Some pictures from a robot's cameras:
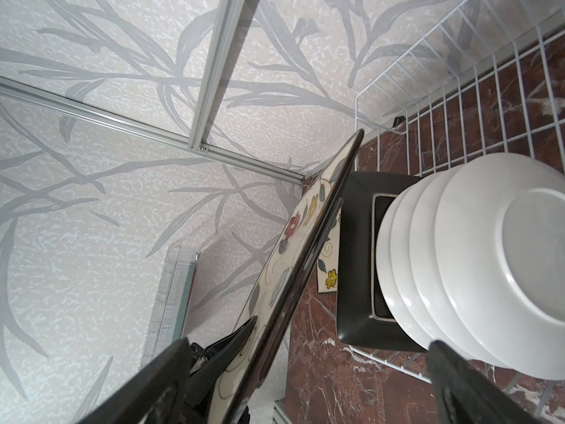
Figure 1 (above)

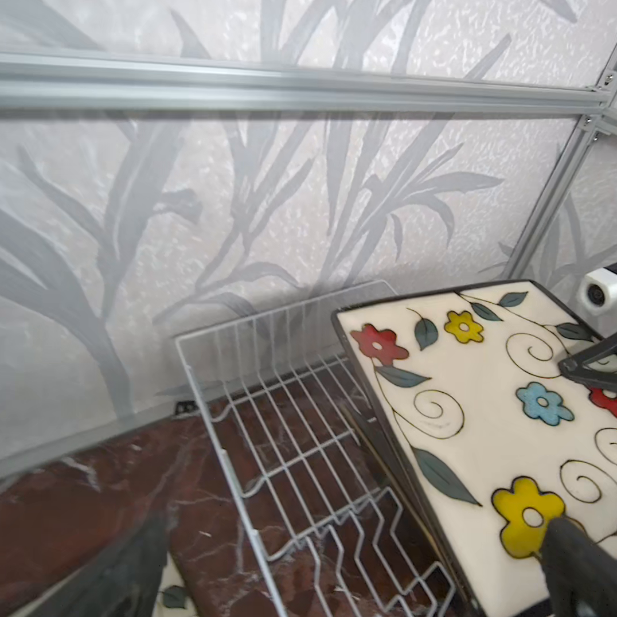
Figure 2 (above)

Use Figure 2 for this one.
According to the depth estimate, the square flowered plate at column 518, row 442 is 24.6 cm from the camera.
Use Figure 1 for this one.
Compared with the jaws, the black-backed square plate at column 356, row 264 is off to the right.
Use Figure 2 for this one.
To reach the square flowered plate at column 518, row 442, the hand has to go right.
